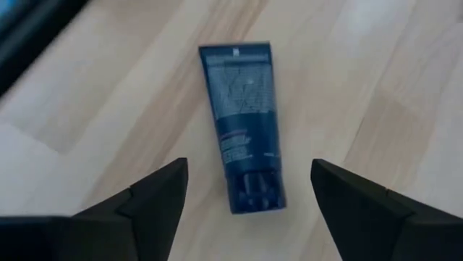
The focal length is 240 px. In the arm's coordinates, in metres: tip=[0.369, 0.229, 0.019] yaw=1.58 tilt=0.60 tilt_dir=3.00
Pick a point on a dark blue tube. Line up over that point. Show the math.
Dark blue tube: at (242, 115)
Where the gripper would land: (248, 170)
Error right in the image ≈ -0.003 m
Error up in the image ≈ 0.029 m
Image right, in the arm's axes = (cos(yaw), sin(yaw)) = (cos(1.58), sin(1.58)) = (-0.009, 1.000)
Image up, in the arm's axes = (-sin(yaw), cos(yaw)) = (-1.000, -0.009)
Move = error right · image right + error up · image up = -0.003 · (-0.009, 1.000) + 0.029 · (-1.000, -0.009) = (-0.029, -0.003) m
Target = tip + move = (0.369, 0.229) + (-0.029, -0.003) = (0.340, 0.226) m
Length of the move = √((-0.029)² + (-0.003)²) = 0.029 m
Lined up already (within 0.02 m)? 0.029 ≥ 0.02, so no
